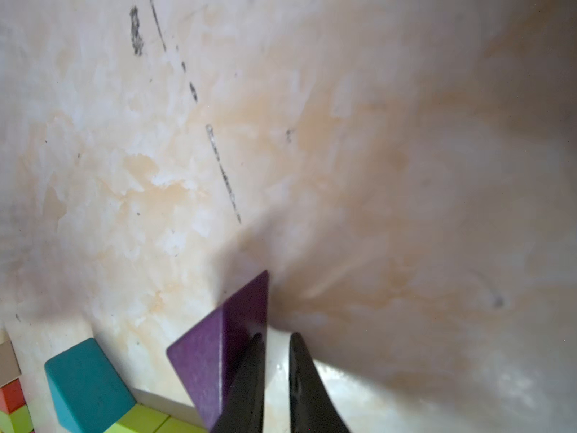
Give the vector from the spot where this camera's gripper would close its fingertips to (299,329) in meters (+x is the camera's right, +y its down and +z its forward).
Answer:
(0.011, -0.006, 0.005)

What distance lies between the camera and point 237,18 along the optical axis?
9.2cm

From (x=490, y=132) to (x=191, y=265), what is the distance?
125mm

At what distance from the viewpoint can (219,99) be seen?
101mm

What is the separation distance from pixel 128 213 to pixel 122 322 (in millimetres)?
73

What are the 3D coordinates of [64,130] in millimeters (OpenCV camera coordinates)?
(-152, -54, 153)

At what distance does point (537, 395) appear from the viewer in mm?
73

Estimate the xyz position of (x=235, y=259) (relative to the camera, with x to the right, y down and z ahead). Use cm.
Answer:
(-2.4, 1.8, 10.9)

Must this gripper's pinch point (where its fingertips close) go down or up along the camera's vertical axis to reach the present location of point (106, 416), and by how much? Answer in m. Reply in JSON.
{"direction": "down", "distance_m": 0.069}

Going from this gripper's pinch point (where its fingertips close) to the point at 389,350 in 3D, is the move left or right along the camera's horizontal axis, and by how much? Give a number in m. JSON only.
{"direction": "right", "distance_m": 0.041}

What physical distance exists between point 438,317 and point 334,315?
33 mm

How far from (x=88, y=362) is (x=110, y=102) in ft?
0.54

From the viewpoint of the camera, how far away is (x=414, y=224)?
0.08 meters

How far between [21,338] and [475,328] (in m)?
0.40

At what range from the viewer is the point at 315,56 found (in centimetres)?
8.3

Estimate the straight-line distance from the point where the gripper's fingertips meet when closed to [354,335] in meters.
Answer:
0.03

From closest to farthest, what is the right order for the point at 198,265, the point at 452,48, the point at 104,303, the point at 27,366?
1. the point at 452,48
2. the point at 198,265
3. the point at 104,303
4. the point at 27,366

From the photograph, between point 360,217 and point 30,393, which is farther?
point 30,393

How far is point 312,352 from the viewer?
10.0 cm

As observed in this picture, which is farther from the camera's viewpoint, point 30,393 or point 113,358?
point 30,393

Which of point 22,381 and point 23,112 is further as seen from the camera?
point 22,381

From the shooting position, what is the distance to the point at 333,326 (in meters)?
0.10

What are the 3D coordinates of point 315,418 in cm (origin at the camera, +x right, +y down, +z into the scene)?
(0.7, 4.9, 6.4)

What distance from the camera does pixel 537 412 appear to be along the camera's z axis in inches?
2.91

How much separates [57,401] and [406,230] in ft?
0.73

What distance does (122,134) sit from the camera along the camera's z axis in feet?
0.42

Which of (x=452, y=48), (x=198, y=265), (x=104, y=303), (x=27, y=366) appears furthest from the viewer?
(x=27, y=366)
